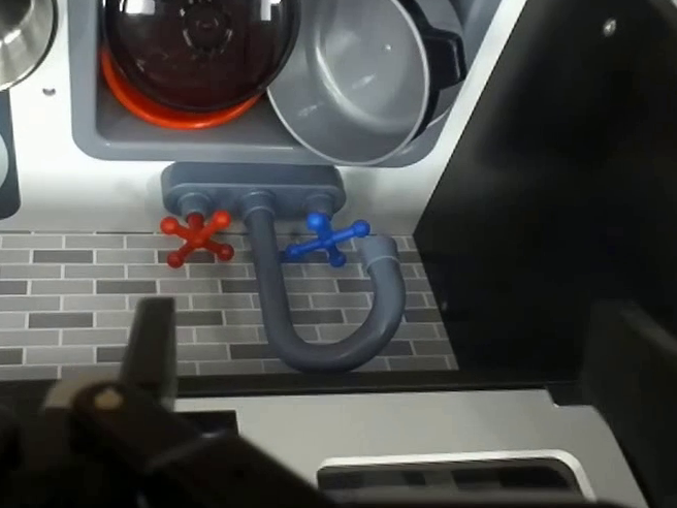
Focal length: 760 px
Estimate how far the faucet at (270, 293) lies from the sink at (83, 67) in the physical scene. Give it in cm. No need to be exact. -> Roughly 18 cm.
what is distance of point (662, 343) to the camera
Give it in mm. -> Close to 144 mm.
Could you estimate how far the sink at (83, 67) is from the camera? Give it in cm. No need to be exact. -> 44 cm or so.
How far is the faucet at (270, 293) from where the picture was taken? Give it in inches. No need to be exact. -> The faucet at (270, 293) sits about 18 in away.
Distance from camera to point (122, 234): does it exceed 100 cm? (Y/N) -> N
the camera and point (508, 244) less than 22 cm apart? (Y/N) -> N
